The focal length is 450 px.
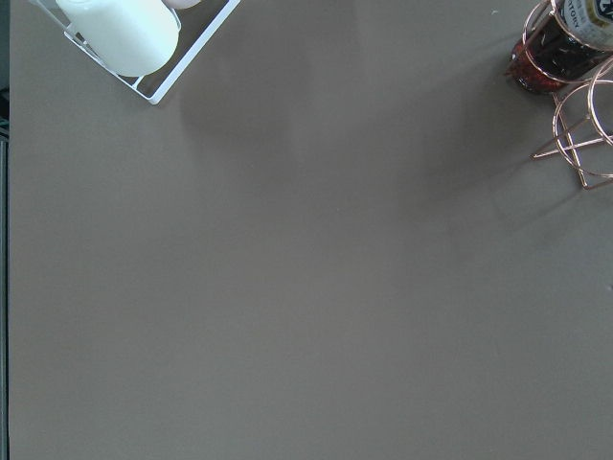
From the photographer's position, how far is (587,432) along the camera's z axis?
0.402m

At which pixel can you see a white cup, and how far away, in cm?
(120, 34), 35.0 cm

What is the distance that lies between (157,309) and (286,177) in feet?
0.608

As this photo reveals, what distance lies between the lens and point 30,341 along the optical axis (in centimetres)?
45.4

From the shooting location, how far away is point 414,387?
41.9 cm

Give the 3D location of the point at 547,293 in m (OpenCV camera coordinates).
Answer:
(0.226, 0.058, 0.419)

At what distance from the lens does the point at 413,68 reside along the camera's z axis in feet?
1.494

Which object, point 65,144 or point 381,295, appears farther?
point 65,144

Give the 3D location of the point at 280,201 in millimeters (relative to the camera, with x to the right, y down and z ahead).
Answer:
(-27, -31, 450)

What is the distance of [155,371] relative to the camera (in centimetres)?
44.0

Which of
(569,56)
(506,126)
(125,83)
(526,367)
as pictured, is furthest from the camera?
(125,83)

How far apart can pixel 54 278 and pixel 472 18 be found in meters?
0.508

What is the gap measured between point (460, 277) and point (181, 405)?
29.7 centimetres

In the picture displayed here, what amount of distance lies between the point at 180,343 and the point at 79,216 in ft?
0.564

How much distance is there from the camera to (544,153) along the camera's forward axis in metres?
0.434

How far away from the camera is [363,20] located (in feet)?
1.529

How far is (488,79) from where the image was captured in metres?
0.448

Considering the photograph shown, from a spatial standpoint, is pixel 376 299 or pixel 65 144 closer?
pixel 376 299
